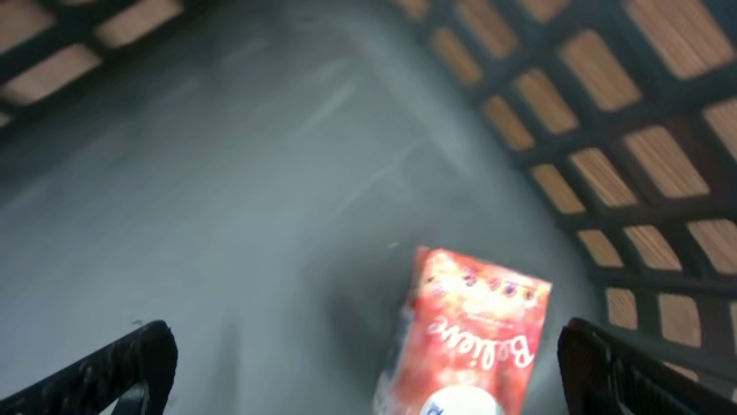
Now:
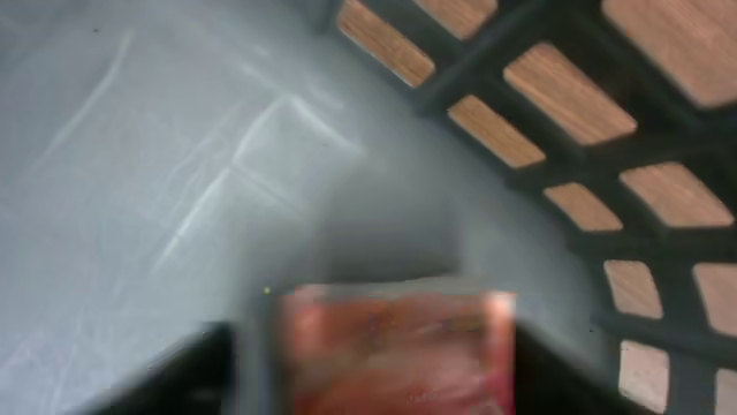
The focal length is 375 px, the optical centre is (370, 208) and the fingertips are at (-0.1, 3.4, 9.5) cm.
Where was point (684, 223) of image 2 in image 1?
[657, 267]
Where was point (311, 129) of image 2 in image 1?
[445, 158]
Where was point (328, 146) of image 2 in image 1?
[453, 171]
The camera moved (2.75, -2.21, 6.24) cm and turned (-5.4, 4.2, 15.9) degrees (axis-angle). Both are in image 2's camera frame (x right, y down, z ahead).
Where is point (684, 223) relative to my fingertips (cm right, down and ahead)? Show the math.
Match in image 1: (657, 267)
Lens distortion: small
Without the rotation = (657, 267) rotated by (5.4, -4.2, -15.9) degrees = (616, 157)
Parallax in x = 616 - 684 = -68 px
Pixels from centre = 616 - 370 = 246 px
Depth = (focal length * move right - pixels from centre * move ahead) / parallax = (375 * 2.75 - 246 * 6.24) / (-68) = (1031.25 - 1535.04) / (-68) = -503.79 / (-68) = 7.4 cm
Right of the camera = (x - centre x) * depth / focal length = (684 - 370) * 7.4 / 375 = 6.2 cm
Down from the camera = (y - centre y) * depth / focal length = (223 - 208) * 7.4 / 375 = 0.3 cm
Offset = (right, down, depth) - fingertips = (6.2, 0.3, 7.4) - (-0.1, 3.4, 9.5) = (6.3, -3.1, -2.1) cm
Between the fingers? no
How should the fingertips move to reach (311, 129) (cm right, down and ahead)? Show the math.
Match in image 1: (445, 158)
Lens distortion: small
Without the rotation = (445, 158) rotated by (5.4, -4.2, -15.9) degrees = (397, 107)
Parallax in x = 397 - 311 = 86 px
Pixels from centre = 397 - 370 = 27 px
Depth = (focal length * move right - pixels from centre * move ahead) / parallax = (375 * 2.75 - 27 * 6.24) / 86 = (1031.25 - 168.48) / 86 = 862.77 / 86 = 10.0 cm
Right of the camera = (x - centre x) * depth / focal length = (311 - 370) * 10.0 / 375 = -1.6 cm
Down from the camera = (y - centre y) * depth / focal length = (129 - 208) * 10.0 / 375 = -2.1 cm
Offset = (right, down, depth) - fingertips = (-1.6, -2.1, 10.0) - (-0.1, 3.4, 9.5) = (-1.5, -5.5, 0.5) cm
Between the fingers? no
